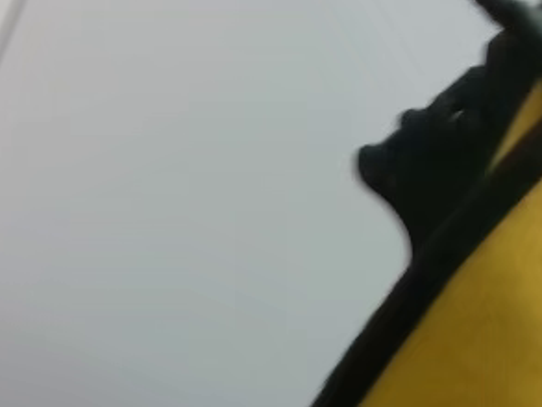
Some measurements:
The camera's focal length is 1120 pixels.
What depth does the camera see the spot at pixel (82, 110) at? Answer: 89.1 centimetres from the camera.
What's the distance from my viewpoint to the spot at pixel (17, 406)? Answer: Somewhere near 82.6 centimetres.
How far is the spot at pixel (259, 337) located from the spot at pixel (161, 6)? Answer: approx 27.8 centimetres
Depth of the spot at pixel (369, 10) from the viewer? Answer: Looks like 91.5 centimetres.
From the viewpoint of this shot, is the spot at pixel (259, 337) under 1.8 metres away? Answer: yes
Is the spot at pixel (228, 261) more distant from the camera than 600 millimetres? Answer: yes
